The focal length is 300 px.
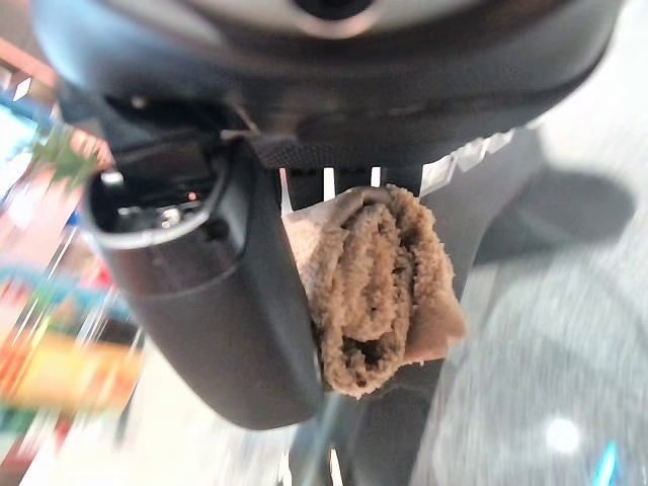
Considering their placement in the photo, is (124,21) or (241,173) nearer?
(124,21)

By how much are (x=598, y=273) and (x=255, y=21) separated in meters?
0.163

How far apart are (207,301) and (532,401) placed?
0.466 feet

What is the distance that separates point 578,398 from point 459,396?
4.6 centimetres

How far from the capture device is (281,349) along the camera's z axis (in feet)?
0.253

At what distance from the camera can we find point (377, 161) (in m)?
0.074

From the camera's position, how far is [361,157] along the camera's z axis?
0.071 metres

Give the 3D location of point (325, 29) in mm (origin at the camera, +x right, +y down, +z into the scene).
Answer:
(0, -31, 43)

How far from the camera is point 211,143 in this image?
0.058m

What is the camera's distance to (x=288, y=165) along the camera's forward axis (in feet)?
0.258

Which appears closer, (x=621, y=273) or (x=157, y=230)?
(x=157, y=230)

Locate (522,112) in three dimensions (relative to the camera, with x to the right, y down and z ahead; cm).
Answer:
(3.5, -2.4, 5.3)

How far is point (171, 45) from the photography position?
4.4cm

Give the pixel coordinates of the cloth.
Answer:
(375, 290)

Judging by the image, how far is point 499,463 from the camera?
12.7 centimetres

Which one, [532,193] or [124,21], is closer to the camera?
[124,21]

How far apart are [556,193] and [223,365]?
172 millimetres

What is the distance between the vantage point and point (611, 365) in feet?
0.389
